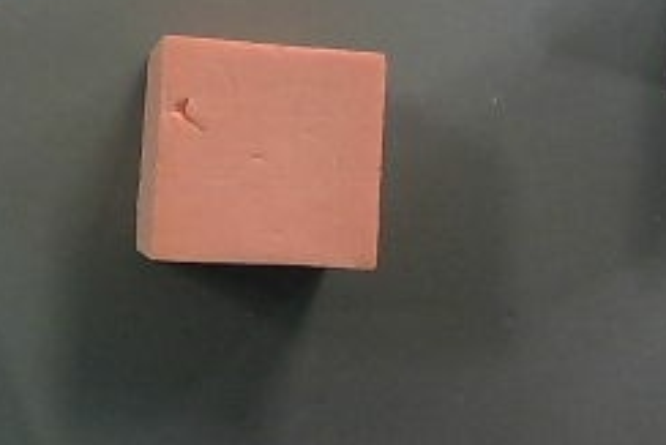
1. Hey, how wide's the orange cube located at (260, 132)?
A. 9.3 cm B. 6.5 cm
B
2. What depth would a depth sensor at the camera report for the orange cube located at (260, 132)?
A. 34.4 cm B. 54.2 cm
A
